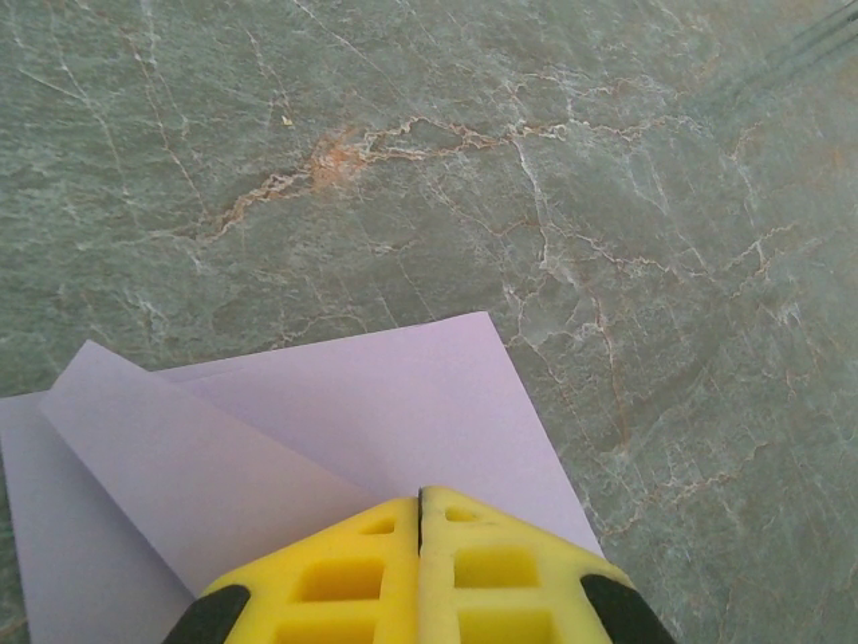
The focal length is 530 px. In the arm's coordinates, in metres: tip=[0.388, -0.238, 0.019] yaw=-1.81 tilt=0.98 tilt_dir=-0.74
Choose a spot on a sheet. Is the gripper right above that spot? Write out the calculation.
Sheet: pixel (389, 403)
Where the gripper would land: (405, 519)
Gap right in the image ≈ -0.006 m
Gap up in the image ≈ 0.021 m
Image right, in the arm's axes = (cos(yaw), sin(yaw)) = (cos(-1.81), sin(-1.81)) = (-0.237, -0.972)
Image up, in the arm's axes = (-sin(yaw), cos(yaw)) = (0.972, -0.237)
Move = gap right * image right + gap up * image up = -0.006 * (-0.237, -0.972) + 0.021 * (0.972, -0.237) = (0.022, 0.001) m
New position = tip + move = (0.388, -0.238) + (0.022, 0.001) = (0.410, -0.237) m
Length of the move = sqrt(0.022^2 + 0.001^2) = 0.022 m
Lined up (within 0.02 m)? 0.022 >= 0.02, so no
